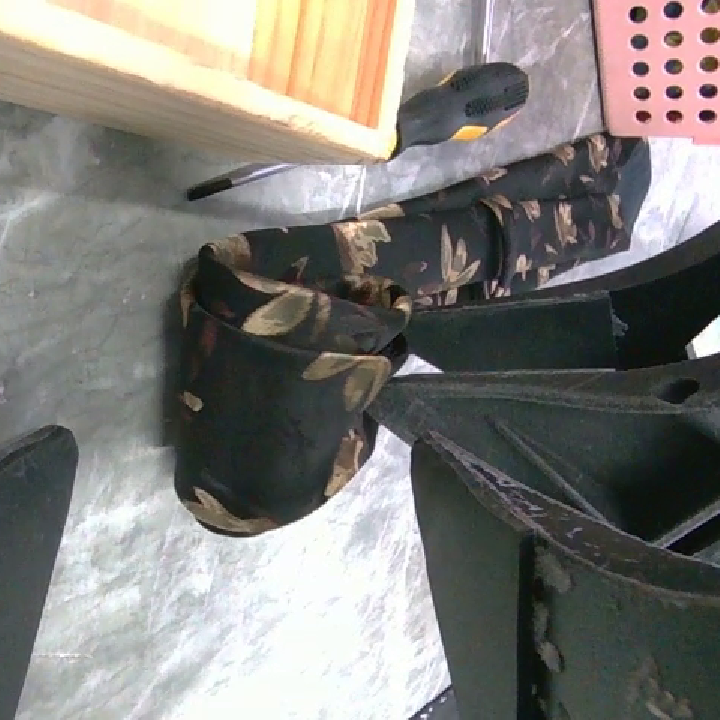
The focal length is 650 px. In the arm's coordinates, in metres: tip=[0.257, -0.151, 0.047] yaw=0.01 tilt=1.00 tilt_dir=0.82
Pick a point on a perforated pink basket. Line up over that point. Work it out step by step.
Perforated pink basket: pixel (690, 51)
Where the gripper would land: (208, 429)
Gap right in the image ≈ 0.297 m
Gap up in the image ≈ 0.131 m
Image right, in the arm's axes = (cos(yaw), sin(yaw)) = (cos(0.01), sin(0.01)) = (1.000, 0.010)
Image up, in the arm's axes = (-sin(yaw), cos(yaw)) = (-0.010, 1.000)
Move = gap right · image right + gap up · image up = 0.297 · (1.000, 0.010) + 0.131 · (-0.010, 1.000) = (0.296, 0.134) m
New position = tip + move = (0.257, -0.151) + (0.296, 0.134) = (0.553, -0.017) m
Length of the move = √(0.296² + 0.134²) = 0.325 m
Lined up already (within 0.02 m)? 0.325 ≥ 0.02, so no
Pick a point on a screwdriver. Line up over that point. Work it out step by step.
Screwdriver: pixel (473, 101)
Where the gripper would land: (208, 429)
Gap right in the image ≈ 0.127 m
Gap up in the image ≈ 0.090 m
Image right, in the arm's axes = (cos(yaw), sin(yaw)) = (cos(0.01), sin(0.01)) = (1.000, 0.010)
Image up, in the arm's axes = (-sin(yaw), cos(yaw)) = (-0.010, 1.000)
Move = gap right · image right + gap up · image up = 0.127 · (1.000, 0.010) + 0.090 · (-0.010, 1.000) = (0.126, 0.091) m
New position = tip + move = (0.257, -0.151) + (0.126, 0.091) = (0.383, -0.060) m
Length of the move = √(0.126² + 0.091²) = 0.155 m
Lined up already (within 0.02 m)? 0.155 ≥ 0.02, so no
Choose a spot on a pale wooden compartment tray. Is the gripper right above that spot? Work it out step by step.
Pale wooden compartment tray: pixel (209, 90)
Where the gripper would land: (208, 429)
Gap right in the image ≈ -0.020 m
Gap up in the image ≈ 0.072 m
Image right, in the arm's axes = (cos(yaw), sin(yaw)) = (cos(0.01), sin(0.01)) = (1.000, 0.010)
Image up, in the arm's axes = (-sin(yaw), cos(yaw)) = (-0.010, 1.000)
Move = gap right · image right + gap up · image up = -0.020 · (1.000, 0.010) + 0.072 · (-0.010, 1.000) = (-0.021, 0.072) m
New position = tip + move = (0.257, -0.151) + (-0.021, 0.072) = (0.236, -0.079) m
Length of the move = √((-0.021)² + 0.072²) = 0.075 m
Lined up (within 0.02 m)? 0.075 ≥ 0.02, so no
